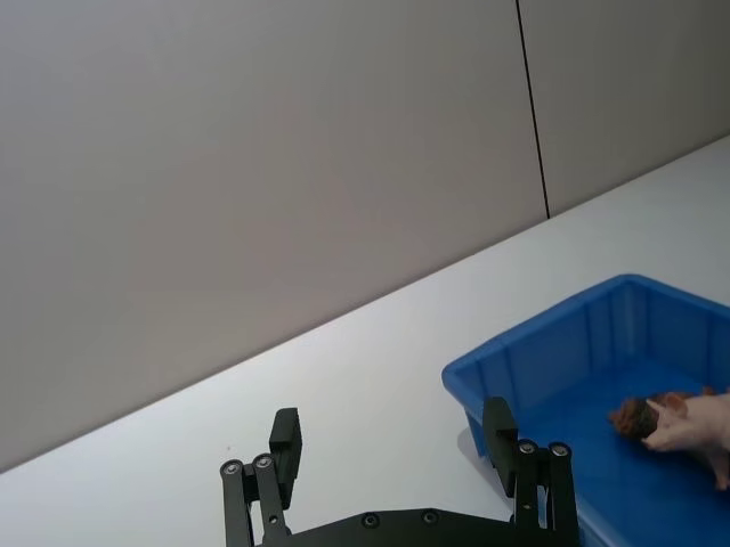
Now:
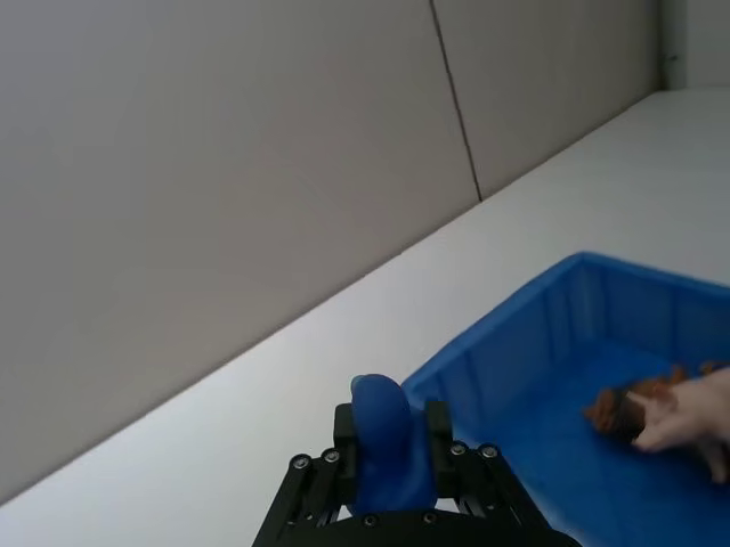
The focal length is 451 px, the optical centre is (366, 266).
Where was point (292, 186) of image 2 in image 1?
[371, 188]
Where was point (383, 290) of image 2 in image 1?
[443, 290]
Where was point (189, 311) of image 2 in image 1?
[272, 289]
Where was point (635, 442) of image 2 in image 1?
[645, 441]
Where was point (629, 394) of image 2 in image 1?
[648, 402]
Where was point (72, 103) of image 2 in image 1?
[201, 106]
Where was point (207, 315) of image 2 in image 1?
[285, 294]
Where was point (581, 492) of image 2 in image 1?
[594, 483]
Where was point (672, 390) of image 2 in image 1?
[686, 400]
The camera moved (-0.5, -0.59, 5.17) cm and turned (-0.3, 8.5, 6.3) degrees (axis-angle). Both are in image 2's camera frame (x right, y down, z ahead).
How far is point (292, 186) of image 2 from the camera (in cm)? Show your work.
Same point in image 1: (371, 188)
Lens distortion: small
With the camera's turn undone = (371, 188) rotated by (0.3, -8.5, -6.3) degrees = (295, 188)
Parallax in x = 295 − 292 = 3 px, too small to triangulate
Estimated depth ≈ 48.9 cm
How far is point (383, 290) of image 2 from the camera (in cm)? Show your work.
Same point in image 1: (443, 290)
Lens distortion: small
With the camera's turn undone = (443, 290) rotated by (0.3, -8.5, -6.3) degrees = (377, 282)
Parallax in y = 282 − 290 = -8 px, too small to triangulate
Estimated depth ≈ 51.4 cm
